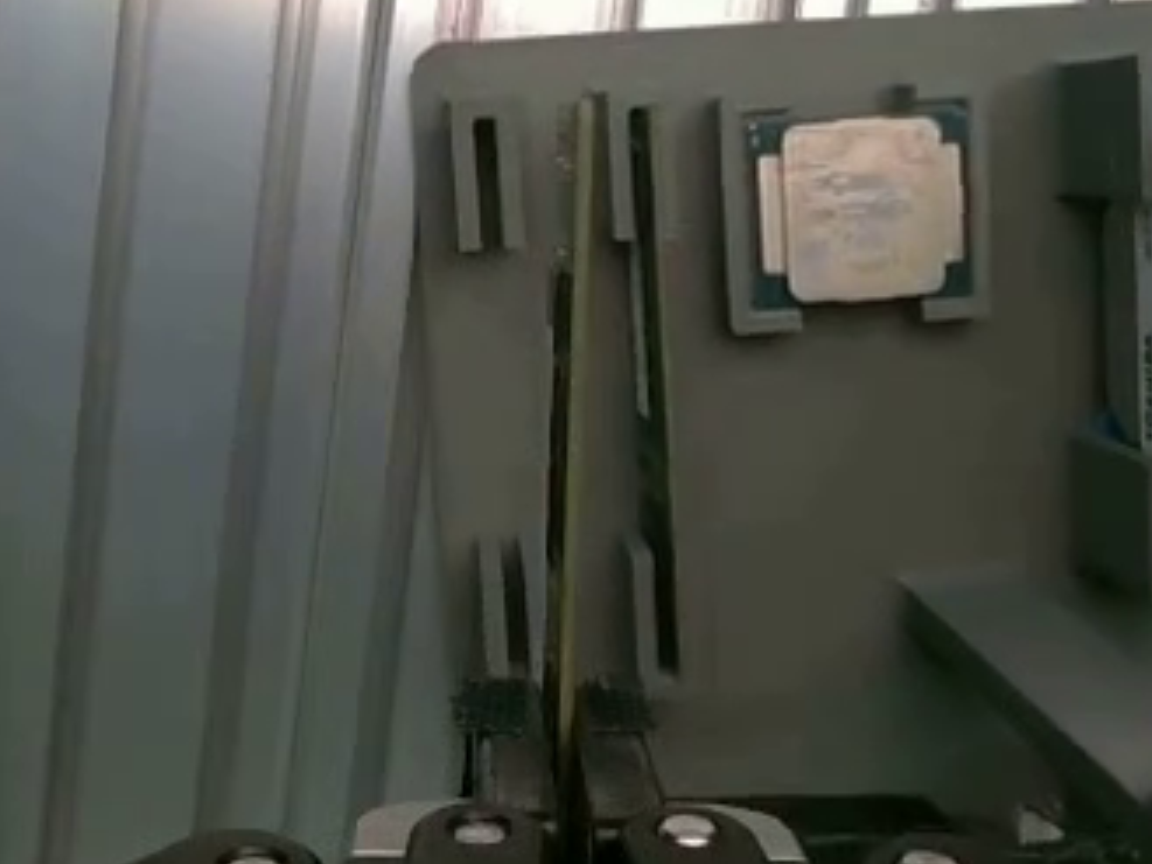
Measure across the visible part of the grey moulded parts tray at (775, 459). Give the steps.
Real span ≈ 16.9 cm
Opposite edges: (434, 439), (1102, 404)
Span in pixels = √((1102 - 434)² + (439 - 404)²) = 669 px
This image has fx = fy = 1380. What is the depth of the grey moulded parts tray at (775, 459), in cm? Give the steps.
Distance from the camera = focal length × real span / span in pixels = 1380 × 16.9 / 669 = 34.9 cm
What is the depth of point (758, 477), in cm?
34.7
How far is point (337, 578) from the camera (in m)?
0.355
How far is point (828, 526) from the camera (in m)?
0.349
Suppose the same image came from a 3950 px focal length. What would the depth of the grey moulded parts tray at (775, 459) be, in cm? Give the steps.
Distance from the camera = focal length × real span / span in pixels = 3950 × 16.9 / 669 = 99.8 cm
